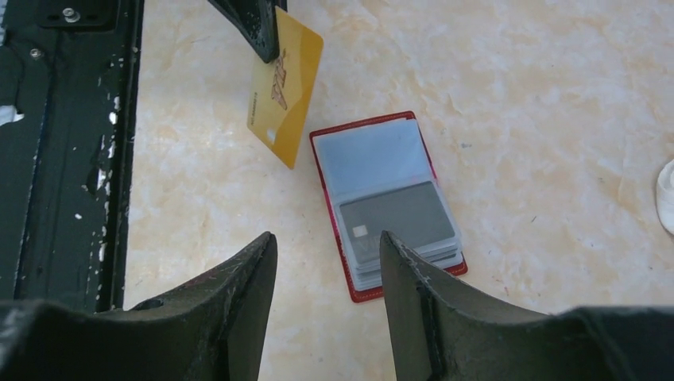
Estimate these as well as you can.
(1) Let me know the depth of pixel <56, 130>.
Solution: Around 31.3 centimeters
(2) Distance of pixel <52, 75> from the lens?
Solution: Around 32.6 centimeters
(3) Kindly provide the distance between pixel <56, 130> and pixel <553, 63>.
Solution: Around 49.8 centimeters
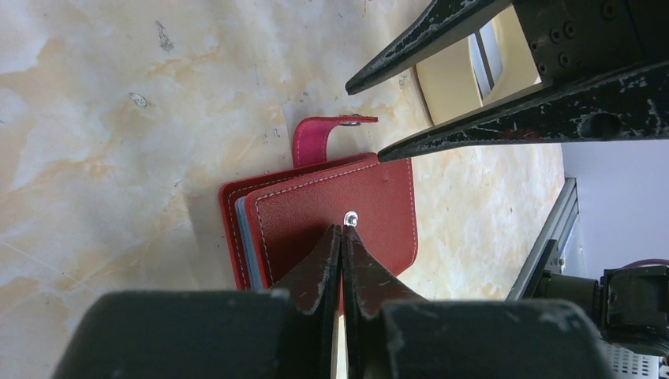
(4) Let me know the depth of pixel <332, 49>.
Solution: Around 18.6 centimeters
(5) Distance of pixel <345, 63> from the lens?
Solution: Around 19.4 centimeters
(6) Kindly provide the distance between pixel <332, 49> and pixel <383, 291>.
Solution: Around 14.7 centimeters
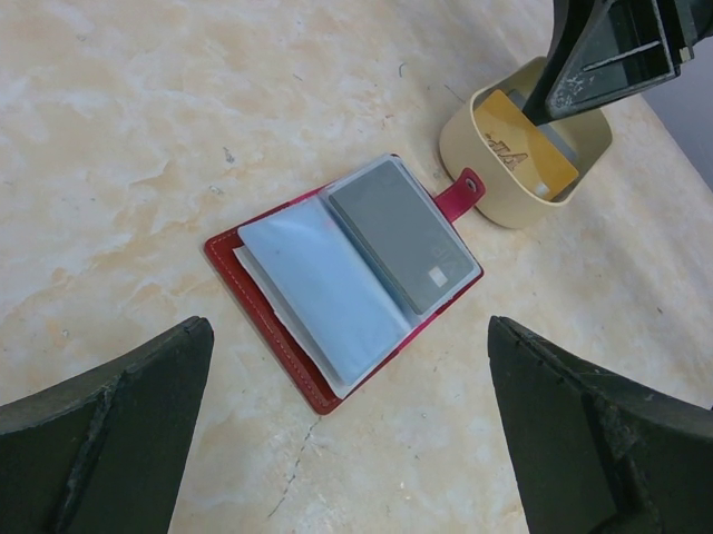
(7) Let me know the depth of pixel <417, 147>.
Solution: Around 35.6 centimeters
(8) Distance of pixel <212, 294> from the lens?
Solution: Around 23.1 centimeters
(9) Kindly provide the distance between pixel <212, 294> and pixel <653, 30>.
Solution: Around 31.9 centimeters
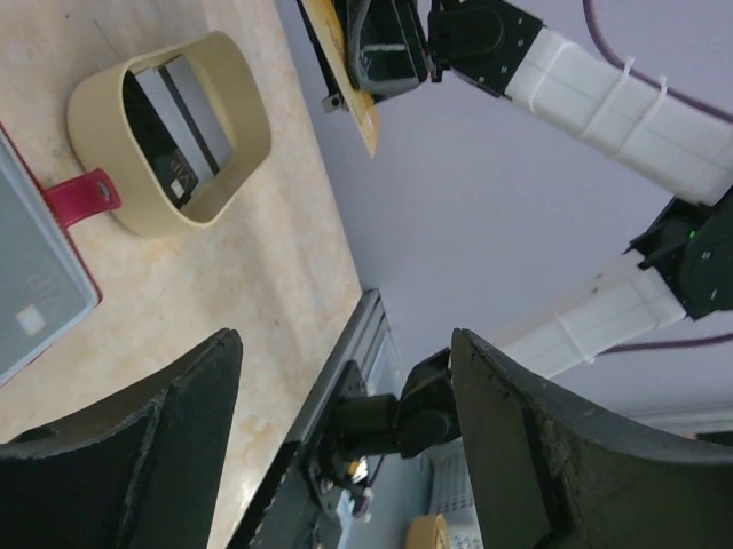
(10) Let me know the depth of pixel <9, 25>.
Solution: Around 24.0 centimeters
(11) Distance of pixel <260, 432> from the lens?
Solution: Around 39.3 centimeters
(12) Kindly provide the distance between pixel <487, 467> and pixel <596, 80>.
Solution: Around 35.8 centimeters
